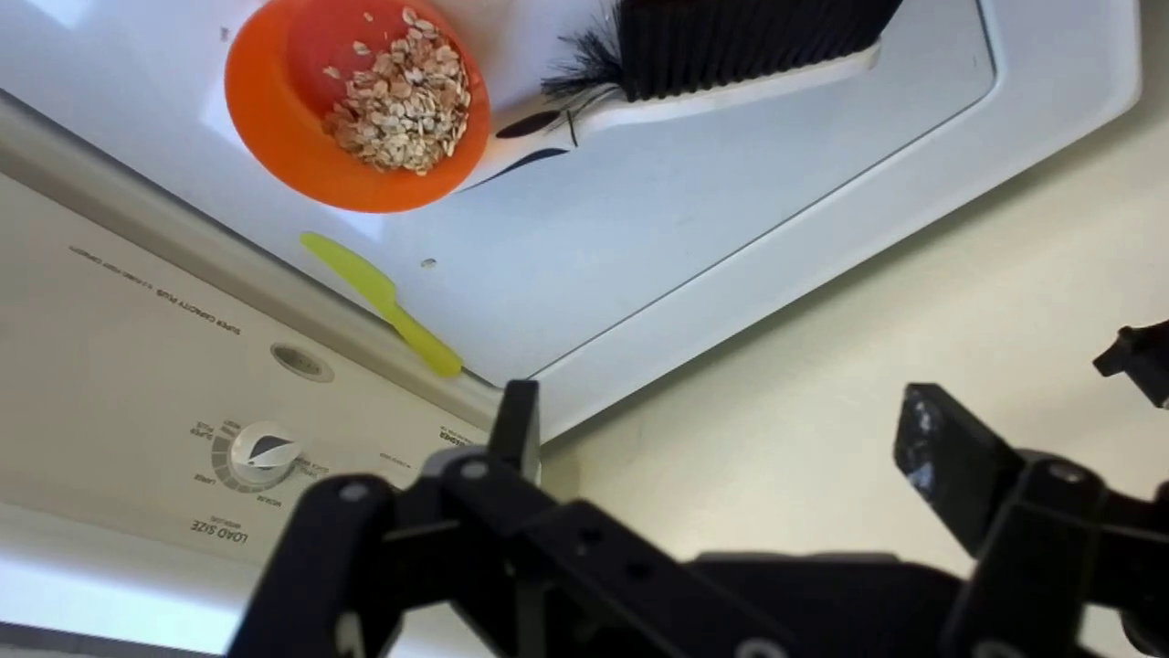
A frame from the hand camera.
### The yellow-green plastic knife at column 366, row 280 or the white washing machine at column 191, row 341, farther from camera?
the yellow-green plastic knife

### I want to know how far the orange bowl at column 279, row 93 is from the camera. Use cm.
34.7 centimetres

